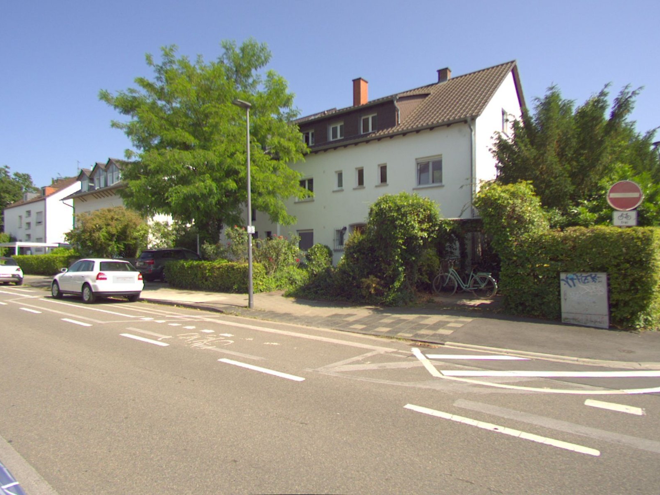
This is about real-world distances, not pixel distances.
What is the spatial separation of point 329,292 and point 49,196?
4602 centimetres

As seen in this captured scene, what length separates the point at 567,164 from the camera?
1241 centimetres

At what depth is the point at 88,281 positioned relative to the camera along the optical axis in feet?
40.9

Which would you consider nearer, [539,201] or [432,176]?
[539,201]

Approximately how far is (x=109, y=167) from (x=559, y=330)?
118ft

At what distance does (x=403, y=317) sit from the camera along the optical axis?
10045mm

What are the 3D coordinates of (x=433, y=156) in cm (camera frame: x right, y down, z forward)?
(423, -361, 1720)

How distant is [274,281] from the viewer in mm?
16115

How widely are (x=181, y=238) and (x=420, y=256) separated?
2121cm

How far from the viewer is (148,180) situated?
51.3ft

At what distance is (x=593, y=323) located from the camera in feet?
28.2

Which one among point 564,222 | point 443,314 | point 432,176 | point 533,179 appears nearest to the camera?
point 443,314

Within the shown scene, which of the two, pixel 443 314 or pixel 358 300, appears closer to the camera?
pixel 443 314

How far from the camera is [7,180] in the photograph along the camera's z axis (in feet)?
211

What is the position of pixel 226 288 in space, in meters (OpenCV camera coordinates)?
(-3.99, 1.56, 15.57)

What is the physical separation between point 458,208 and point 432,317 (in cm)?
782

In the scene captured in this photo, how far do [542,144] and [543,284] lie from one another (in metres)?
5.24

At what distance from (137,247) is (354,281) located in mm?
18816

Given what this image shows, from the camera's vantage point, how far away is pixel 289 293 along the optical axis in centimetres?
1393

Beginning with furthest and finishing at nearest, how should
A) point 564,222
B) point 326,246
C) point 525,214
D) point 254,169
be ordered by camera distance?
point 326,246
point 254,169
point 564,222
point 525,214

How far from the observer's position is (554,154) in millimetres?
11980

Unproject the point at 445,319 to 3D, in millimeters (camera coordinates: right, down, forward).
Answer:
(2628, 1613, 9637)

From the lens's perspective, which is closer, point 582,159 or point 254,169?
point 582,159
